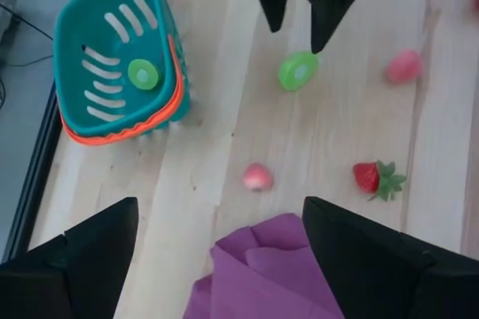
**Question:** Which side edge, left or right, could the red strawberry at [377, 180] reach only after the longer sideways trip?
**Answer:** left

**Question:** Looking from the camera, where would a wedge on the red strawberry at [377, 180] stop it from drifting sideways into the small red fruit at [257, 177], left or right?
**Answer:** left

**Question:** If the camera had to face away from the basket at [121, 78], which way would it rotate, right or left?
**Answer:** right

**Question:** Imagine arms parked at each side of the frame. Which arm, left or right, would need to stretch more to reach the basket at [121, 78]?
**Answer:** right

